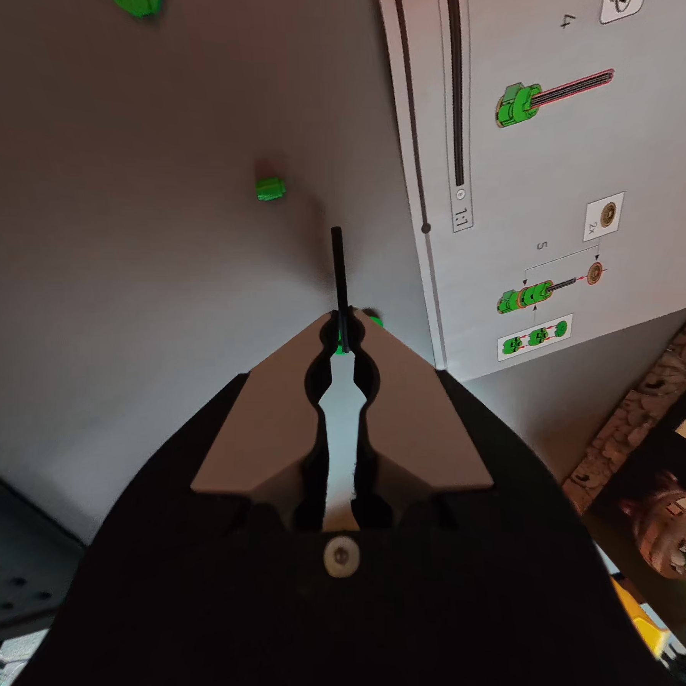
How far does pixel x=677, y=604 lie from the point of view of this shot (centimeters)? About 20.1 centimeters.
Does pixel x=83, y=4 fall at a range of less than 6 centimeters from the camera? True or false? false
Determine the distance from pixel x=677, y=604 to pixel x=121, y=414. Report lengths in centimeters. I'd say 36.7 centimeters.
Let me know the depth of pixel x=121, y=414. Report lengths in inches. Depth: 6.8 inches.
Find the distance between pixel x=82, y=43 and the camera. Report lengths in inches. Maybe 4.0 inches.
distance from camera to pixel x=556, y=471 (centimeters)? It's about 27.6 centimeters away.
